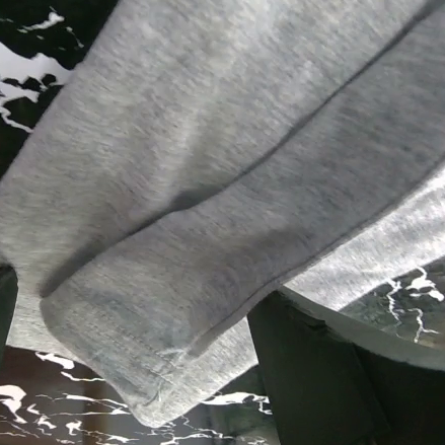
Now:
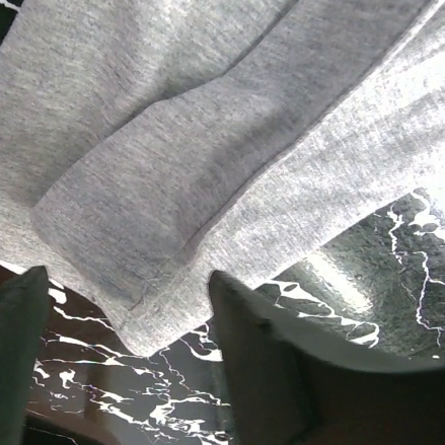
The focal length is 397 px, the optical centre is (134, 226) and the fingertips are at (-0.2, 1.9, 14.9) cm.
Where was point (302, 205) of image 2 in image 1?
[308, 286]
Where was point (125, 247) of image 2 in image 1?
[139, 345]
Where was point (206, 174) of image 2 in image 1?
[218, 276]
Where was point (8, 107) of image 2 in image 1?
[19, 224]
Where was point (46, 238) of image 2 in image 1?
[58, 336]
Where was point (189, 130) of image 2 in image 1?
[203, 241]
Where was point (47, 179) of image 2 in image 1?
[57, 274]
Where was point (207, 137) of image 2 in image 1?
[221, 247]
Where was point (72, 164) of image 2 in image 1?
[83, 264]
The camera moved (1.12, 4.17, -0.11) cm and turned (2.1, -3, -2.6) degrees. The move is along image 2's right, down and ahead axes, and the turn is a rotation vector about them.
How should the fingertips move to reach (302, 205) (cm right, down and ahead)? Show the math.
Same point in image 1: (308, 286)
Lens distortion: small
Corrected for the turn = (308, 286) rotated by (-2.1, 3, 2.6) degrees = (331, 311)
Disparity in y = 311 - 205 = 106 px
Pixels from centre = 311 - 226 = 85 px
Depth = (focal length * move down - pixels from centre * move ahead) / disparity = (397 * 4.17 - 85 * (-0.11)) / 106 = (1655.49 - (-9.35)) / 106 = 1664.84 / 106 = 15.7 cm
Right of the camera = (x - centre x) * depth / focal length = (302 - 134) * 15.7 / 397 = 6.6 cm
Down from the camera = (y - centre y) * depth / focal length = (205 - 226) * 15.7 / 397 = -0.8 cm
Offset = (right, down, depth) - fingertips = (6.6, -0.8, 15.7) - (-0.2, 1.9, 14.9) = (6.8, -2.7, 0.8) cm
Would closing now pinch that exact spot? no
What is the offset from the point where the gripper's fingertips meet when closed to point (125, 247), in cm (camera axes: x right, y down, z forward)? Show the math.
Same point in image 1: (139, 345)
Lens distortion: small
Corrected for the turn = (139, 345) rotated by (-2.1, 3, 2.6) degrees = (154, 362)
Disparity in y = 362 - 247 = 115 px
Pixels from centre = 362 - 226 = 136 px
Depth = (focal length * move down - pixels from centre * move ahead) / disparity = (397 * 4.17 - 136 * (-0.11)) / 115 = (1655.49 - (-14.96)) / 115 = 1670.45 / 115 = 14.5 cm
Right of the camera = (x - centre x) * depth / focal length = (125 - 134) * 14.5 / 397 = -0.3 cm
Down from the camera = (y - centre y) * depth / focal length = (247 - 226) * 14.5 / 397 = 0.8 cm
Offset = (right, down, depth) - fingertips = (-0.3, 0.8, 14.5) - (-0.2, 1.9, 14.9) = (-0.1, -1.1, -0.4) cm
Would closing now pinch that exact spot? maybe
